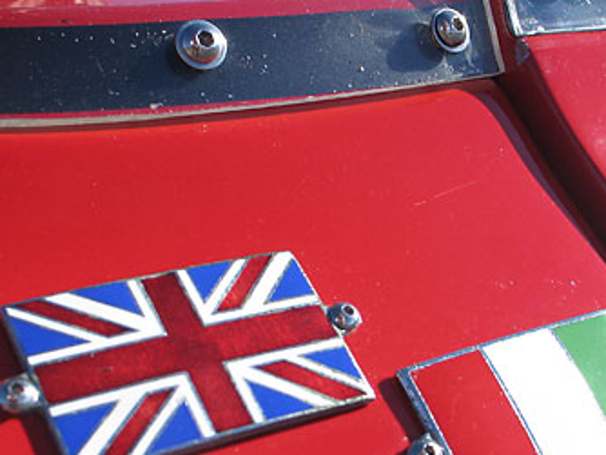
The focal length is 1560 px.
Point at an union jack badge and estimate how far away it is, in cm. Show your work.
Position in the image: (182, 361)
Edge pixels: (0, 387), (360, 321)
Size in pixels = √((360 - 0)² + (387 - 321)²) = 366 px
Actual size ≈ 5.8 cm
Depth = focal length × actual size / size in pixels = 1560 × 5.8 / 366 = 24.7 cm
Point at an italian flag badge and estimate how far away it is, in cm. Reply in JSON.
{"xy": [541, 414], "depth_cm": 26.9}
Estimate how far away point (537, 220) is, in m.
0.304
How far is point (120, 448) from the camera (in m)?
0.238
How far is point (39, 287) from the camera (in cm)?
25.3
